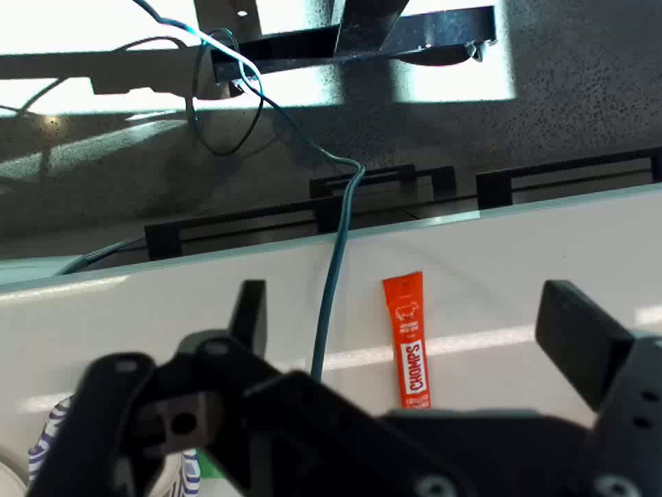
1. please estimate depth for pixel <177, 236>
Use inches.
21.2
2. How distant is pixel <602, 353> from pixel <501, 477>? Use inches.
2.5
3. Pixel <180, 74> or pixel <467, 371>, farther from camera?
pixel <180, 74>
4. pixel <34, 23> further than 28 in from cam
Write 1 for yes and 0 for no.
1
5. Verify: pixel <547, 251> has smaller depth from the camera than pixel <501, 477>. Write 1 for yes and 0 for no.
0
